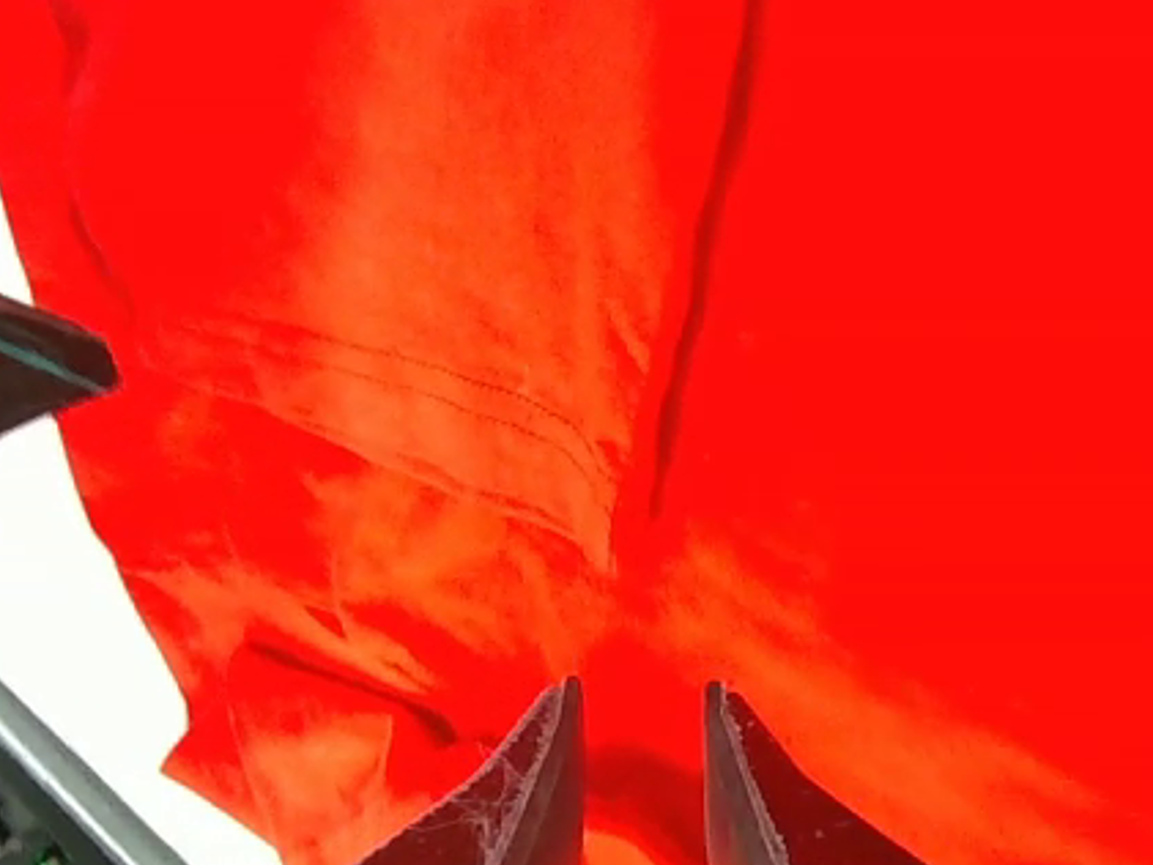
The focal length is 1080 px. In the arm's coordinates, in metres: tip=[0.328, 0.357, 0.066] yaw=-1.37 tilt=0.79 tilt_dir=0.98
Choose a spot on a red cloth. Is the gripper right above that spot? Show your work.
Red cloth: at (968, 329)
Where the gripper would land: (797, 612)
Gap right in the image ≈ 0.026 m
Gap up in the image ≈ 0.050 m
Image right, in the arm's axes = (cos(yaw), sin(yaw)) = (cos(-1.37), sin(-1.37)) = (0.199, -0.980)
Image up, in the arm's axes = (-sin(yaw), cos(yaw)) = (0.980, 0.199)
Move = gap right * image right + gap up * image up = 0.026 * (0.199, -0.980) + 0.050 * (0.980, 0.199) = (0.054, -0.016) m
Target = tip + move = (0.328, 0.357) + (0.054, -0.016) = (0.382, 0.341) m
Length of the move = sqrt(0.054^2 + (-0.016)^2) = 0.056 m
Lined up (within 0.02 m)? 0.056 >= 0.02, so no
